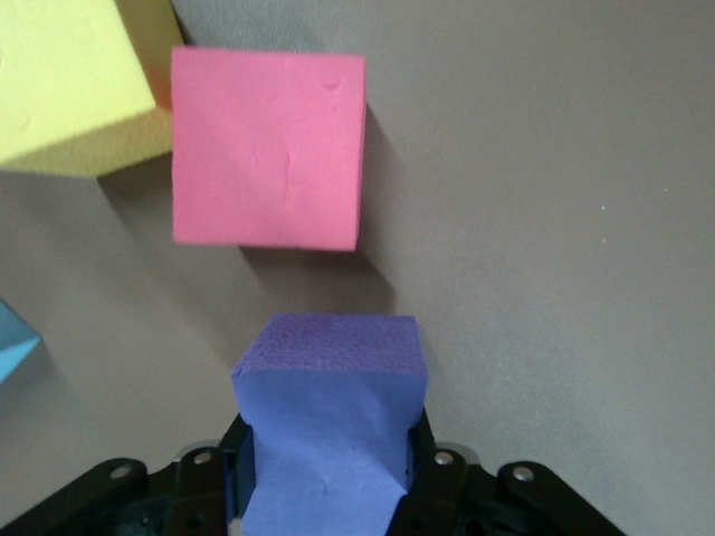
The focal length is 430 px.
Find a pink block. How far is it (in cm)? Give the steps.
Location: (269, 125)
Edges: (261, 245), (270, 52)
Size in the image = sqrt((270 - 261)**2 + (245 - 52)**2) = 193 px
Actual size ~ 5.9 cm
Distance from the camera = focal length * actual size / size in the image = 430 * 5.9 / 193 = 13.1 cm
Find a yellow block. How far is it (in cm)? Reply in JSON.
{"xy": [85, 95], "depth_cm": 13.2}
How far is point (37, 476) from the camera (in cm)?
21.9
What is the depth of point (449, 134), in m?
0.191
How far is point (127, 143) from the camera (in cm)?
16.1
